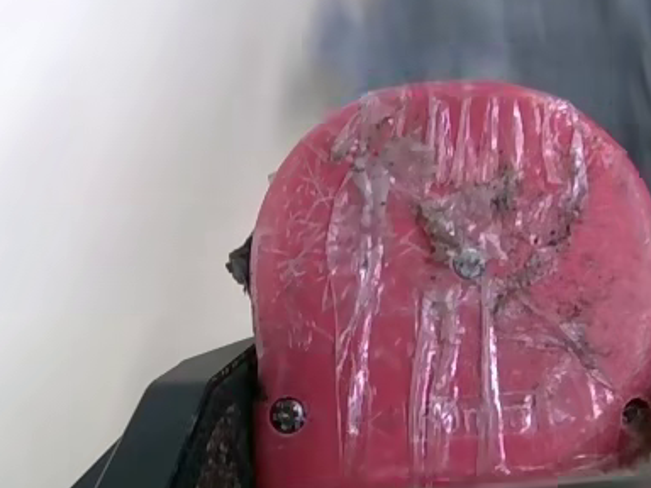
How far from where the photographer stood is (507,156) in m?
0.094

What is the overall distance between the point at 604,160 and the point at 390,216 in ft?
0.105

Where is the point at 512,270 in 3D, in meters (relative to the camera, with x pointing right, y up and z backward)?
(0.026, -0.004, -0.089)

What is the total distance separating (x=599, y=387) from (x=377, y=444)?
0.030 metres

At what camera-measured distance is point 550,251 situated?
8.9cm

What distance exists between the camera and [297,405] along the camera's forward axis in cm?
8.8

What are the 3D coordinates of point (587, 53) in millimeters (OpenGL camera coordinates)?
(97, 70, -242)

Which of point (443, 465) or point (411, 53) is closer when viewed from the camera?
point (443, 465)

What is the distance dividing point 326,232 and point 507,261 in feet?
0.082

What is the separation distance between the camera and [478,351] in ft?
0.283

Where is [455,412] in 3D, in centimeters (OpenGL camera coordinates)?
(1.7, -2.2, -8.4)

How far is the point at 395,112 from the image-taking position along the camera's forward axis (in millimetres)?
97

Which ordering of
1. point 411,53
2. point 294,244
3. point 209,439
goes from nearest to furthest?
point 209,439 → point 294,244 → point 411,53

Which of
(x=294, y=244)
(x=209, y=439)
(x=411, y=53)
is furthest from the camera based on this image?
(x=411, y=53)

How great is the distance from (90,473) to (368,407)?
34 millimetres

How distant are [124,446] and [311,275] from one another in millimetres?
33

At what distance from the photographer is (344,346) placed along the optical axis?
0.088 meters

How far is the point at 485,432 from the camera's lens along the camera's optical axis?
0.083 metres

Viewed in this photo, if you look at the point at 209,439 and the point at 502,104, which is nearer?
the point at 209,439

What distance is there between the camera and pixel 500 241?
9.0cm

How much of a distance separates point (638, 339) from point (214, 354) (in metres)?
0.058

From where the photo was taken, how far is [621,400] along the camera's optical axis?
0.084 metres

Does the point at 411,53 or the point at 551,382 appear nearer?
the point at 551,382
